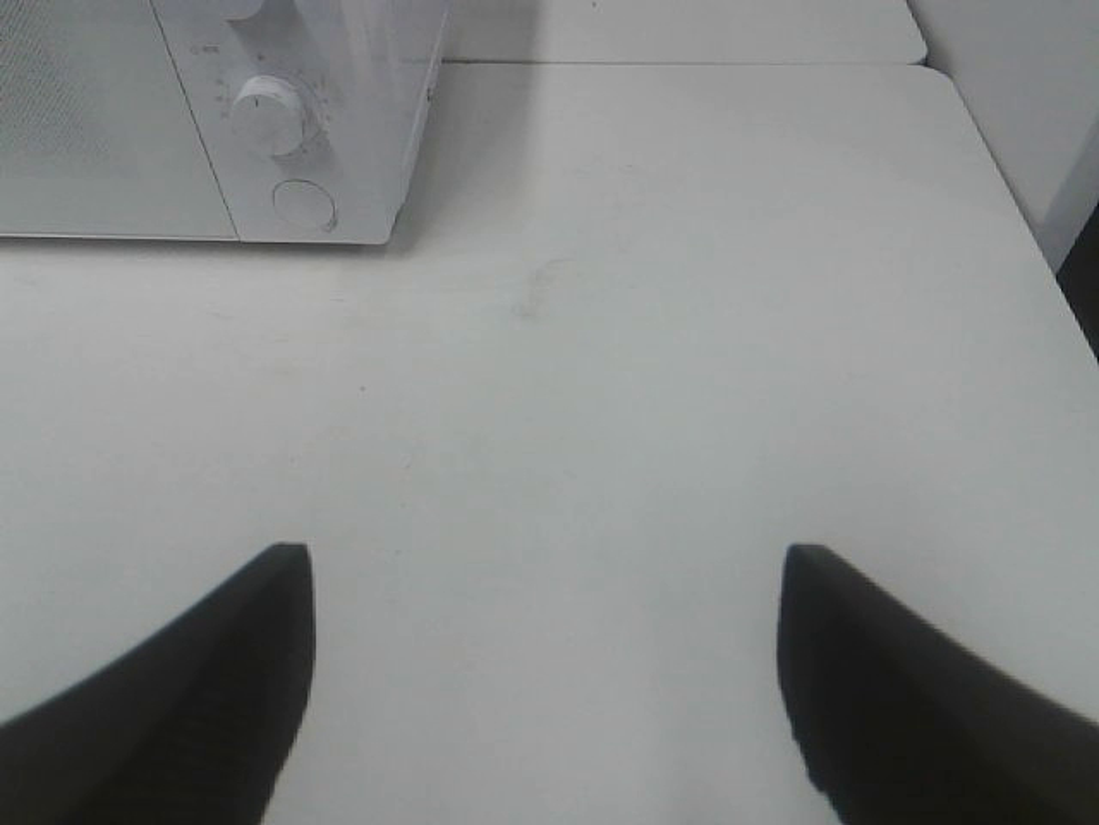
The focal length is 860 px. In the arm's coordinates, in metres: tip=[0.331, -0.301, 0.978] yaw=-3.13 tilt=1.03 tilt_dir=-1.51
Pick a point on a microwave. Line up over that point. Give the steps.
Microwave: at (294, 129)
Spot straight below the gripper: below the picture
Gap right in the picture ≈ -0.138 m
Gap up in the picture ≈ 0.327 m
Picture right, in the arm's axes = (cos(yaw), sin(yaw)) = (cos(-3.13), sin(-3.13)) = (-1.000, -0.012)
Picture up, in the arm's axes = (-sin(yaw), cos(yaw)) = (0.012, -1.000)
Move = gap right × picture right + gap up × picture up = -0.138 × (-1.000, -0.012) + 0.327 × (0.012, -1.000) = (0.142, -0.325) m
Goal = tip + move = (0.331, -0.301) + (0.142, -0.325) = (0.473, -0.626) m
Distance to move = √(0.142² + (-0.325)²) = 0.355 m
Lined up before the move (within 0.02 m)? 0.355 ≥ 0.02, so no
